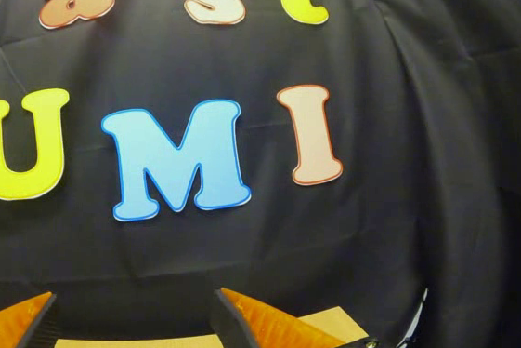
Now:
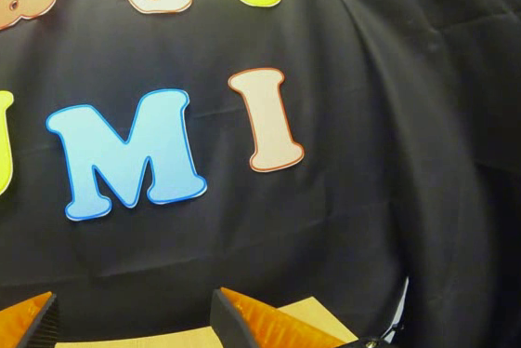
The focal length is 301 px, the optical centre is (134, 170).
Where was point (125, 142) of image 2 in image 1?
[178, 148]
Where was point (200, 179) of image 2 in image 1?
[245, 188]
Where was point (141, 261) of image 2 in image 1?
[183, 265]
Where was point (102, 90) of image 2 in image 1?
[157, 96]
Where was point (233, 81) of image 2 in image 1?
[281, 95]
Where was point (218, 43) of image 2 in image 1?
[269, 57]
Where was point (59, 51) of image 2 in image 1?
[116, 54]
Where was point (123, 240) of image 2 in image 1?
[167, 243]
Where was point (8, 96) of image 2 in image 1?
[64, 94]
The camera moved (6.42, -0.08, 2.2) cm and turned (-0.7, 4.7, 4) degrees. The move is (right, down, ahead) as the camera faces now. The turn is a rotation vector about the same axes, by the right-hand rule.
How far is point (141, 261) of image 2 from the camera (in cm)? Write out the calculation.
In image 1: (183, 265)
Lens distortion: too large to triangulate
Estimated depth: about 70.5 cm
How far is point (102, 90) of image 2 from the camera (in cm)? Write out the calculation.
In image 1: (157, 96)
Lens distortion: too large to triangulate
Estimated depth: about 71.6 cm
